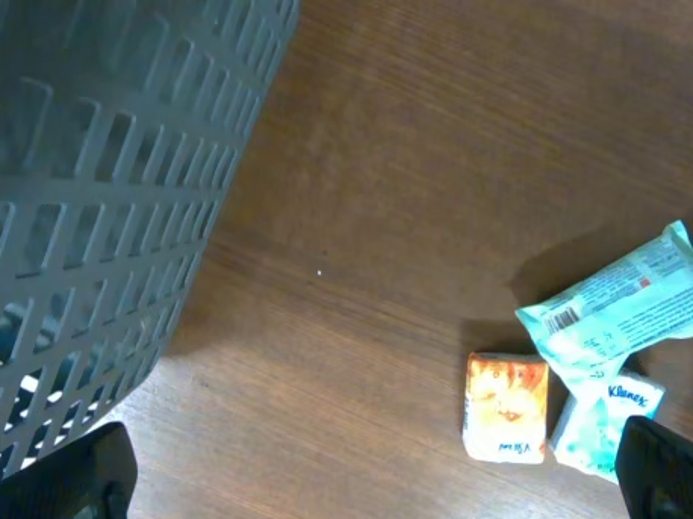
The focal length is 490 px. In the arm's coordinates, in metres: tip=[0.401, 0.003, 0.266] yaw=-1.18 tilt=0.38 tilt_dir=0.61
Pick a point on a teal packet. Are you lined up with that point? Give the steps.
Teal packet: pixel (648, 301)
Spot straight below the gripper: (411, 288)
Offset right in the image: about 0.156 m
Offset up in the image: about 0.000 m
Image right, in the arm's axes = (cos(yaw), sin(yaw)) = (cos(-1.18), sin(-1.18)) = (0.381, -0.925)
Image up, in the arm's axes = (-sin(yaw), cos(yaw)) = (0.925, 0.381)
Move = offset right * image right + offset up * image up = 0.156 * (0.381, -0.925) + 0.000 * (0.925, 0.381) = (0.059, -0.144) m
Goal = tip + move = (0.401, 0.003) + (0.059, -0.144) = (0.460, -0.141) m
Length of the move = sqrt(0.059^2 + (-0.144)^2) = 0.156 m
Lined up (within 0.02 m)? 0.156 >= 0.02, so no
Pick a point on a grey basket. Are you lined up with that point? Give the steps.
Grey basket: pixel (77, 105)
Spot straight below the gripper: (411, 288)
Offset right in the image: about -0.106 m
Offset up in the image: about 0.082 m
Image right, in the arm's axes = (cos(yaw), sin(yaw)) = (cos(-1.18), sin(-1.18)) = (0.381, -0.925)
Image up, in the arm's axes = (-sin(yaw), cos(yaw)) = (0.925, 0.381)
Move = offset right * image right + offset up * image up = -0.106 * (0.381, -0.925) + 0.082 * (0.925, 0.381) = (0.035, 0.129) m
Goal = tip + move = (0.401, 0.003) + (0.035, 0.129) = (0.436, 0.132) m
Length of the move = sqrt(0.035^2 + 0.129^2) = 0.134 m
Lined up (within 0.02 m)? 0.134 >= 0.02, so no
